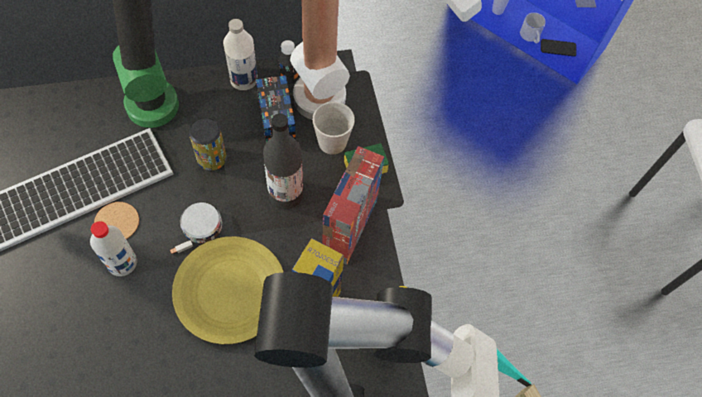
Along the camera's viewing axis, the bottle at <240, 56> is 5.1 feet out.
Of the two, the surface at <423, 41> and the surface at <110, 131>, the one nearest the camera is the surface at <110, 131>.
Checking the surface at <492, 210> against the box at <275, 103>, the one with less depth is the box at <275, 103>.
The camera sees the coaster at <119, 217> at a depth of 5.0 feet.
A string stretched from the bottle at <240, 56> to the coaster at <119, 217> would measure 1.4 feet.
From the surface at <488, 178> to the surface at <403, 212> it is 1.2 feet.
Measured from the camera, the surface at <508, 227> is 8.2 feet away.
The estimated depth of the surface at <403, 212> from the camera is 8.3 feet.
